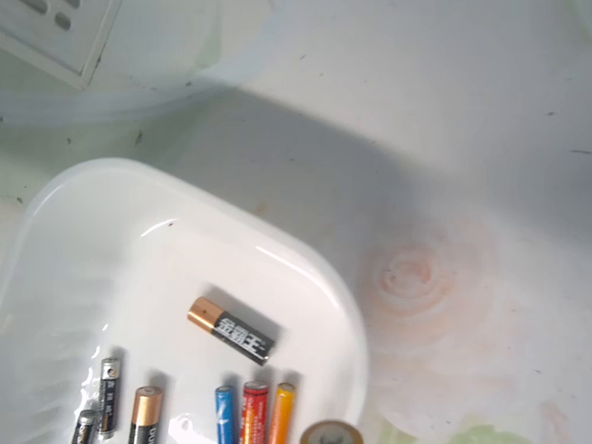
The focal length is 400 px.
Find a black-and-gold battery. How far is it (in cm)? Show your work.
Location: (209, 315)
Edge pixels: (192, 305), (269, 354)
Span in the image = √((269 − 192)² + (354 − 305)²) = 91 px
True span ≈ 4.9 cm
Depth = focal length × true span / span in the image = 400 × 4.9 / 91 = 21.5 cm
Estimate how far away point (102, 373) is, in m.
0.234
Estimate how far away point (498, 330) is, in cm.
20.5
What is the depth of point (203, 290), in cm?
23.0
